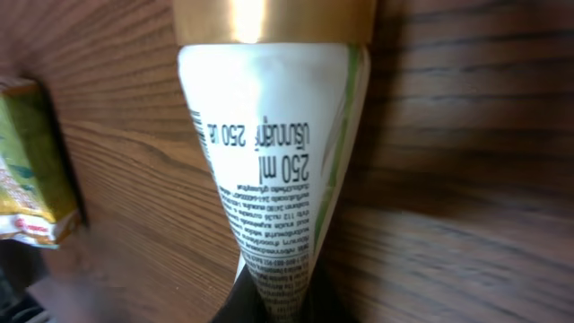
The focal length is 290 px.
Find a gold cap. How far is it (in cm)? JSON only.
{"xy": [213, 21], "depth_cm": 5.4}
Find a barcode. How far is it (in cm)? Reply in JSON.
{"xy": [200, 129], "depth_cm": 6.2}
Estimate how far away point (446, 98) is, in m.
0.08
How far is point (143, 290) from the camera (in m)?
0.25
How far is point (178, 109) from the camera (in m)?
0.15
